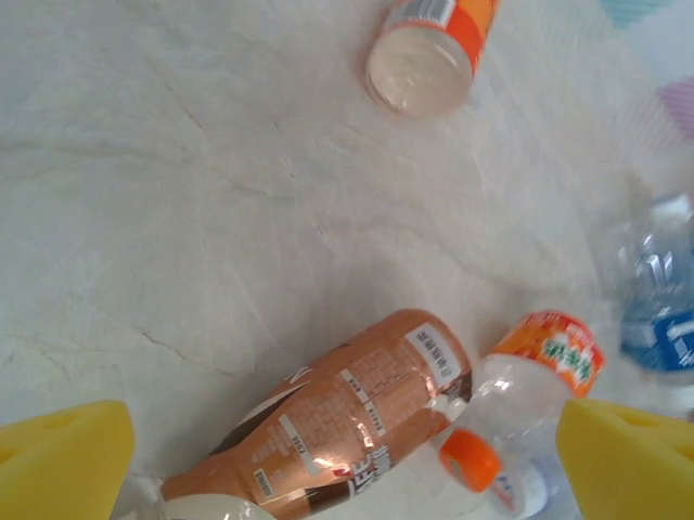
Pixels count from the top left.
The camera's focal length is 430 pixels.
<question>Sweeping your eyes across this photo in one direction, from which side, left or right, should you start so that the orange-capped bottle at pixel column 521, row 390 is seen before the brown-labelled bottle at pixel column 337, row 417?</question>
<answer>right</answer>
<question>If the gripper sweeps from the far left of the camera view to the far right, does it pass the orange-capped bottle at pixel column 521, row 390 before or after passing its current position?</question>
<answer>after</answer>
